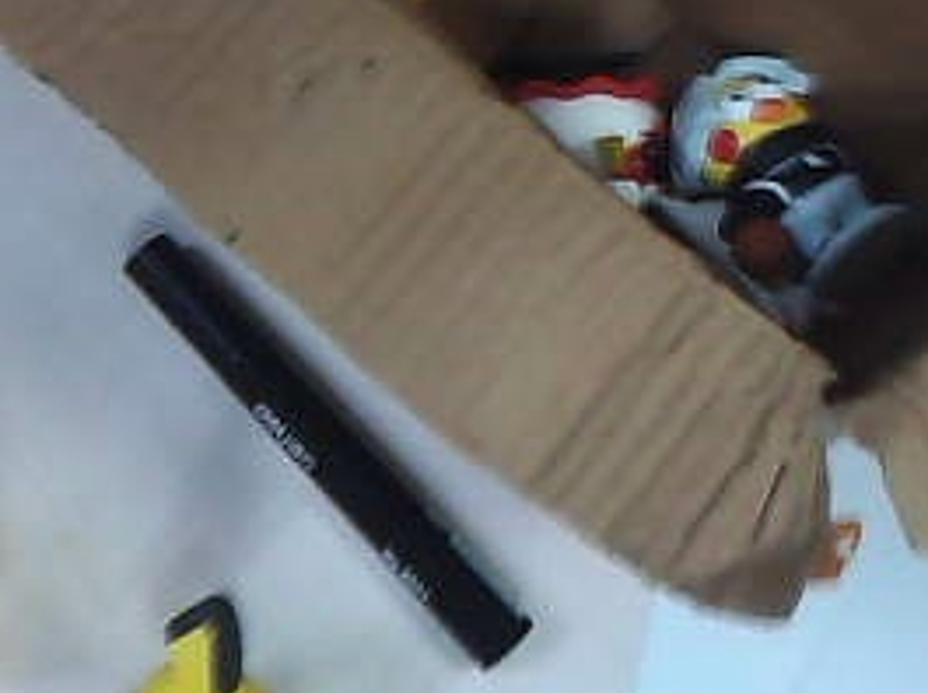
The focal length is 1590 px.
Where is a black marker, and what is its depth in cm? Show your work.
Pixel: (323, 442)
Endpoints: (145, 247), (509, 649)
Size in the image = √((509 − 145)² + (649 − 247)²) = 542 px
Real size ≈ 13.8 cm
Distance from the camera = focal length × real size ÷ size in the image = 1590 × 13.8 ÷ 542 = 40.5 cm
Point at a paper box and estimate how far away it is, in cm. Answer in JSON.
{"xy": [432, 246], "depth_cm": 31.2}
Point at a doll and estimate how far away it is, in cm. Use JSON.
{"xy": [782, 201], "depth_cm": 39.7}
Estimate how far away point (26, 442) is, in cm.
39.3
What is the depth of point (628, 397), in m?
0.313
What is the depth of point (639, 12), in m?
0.444
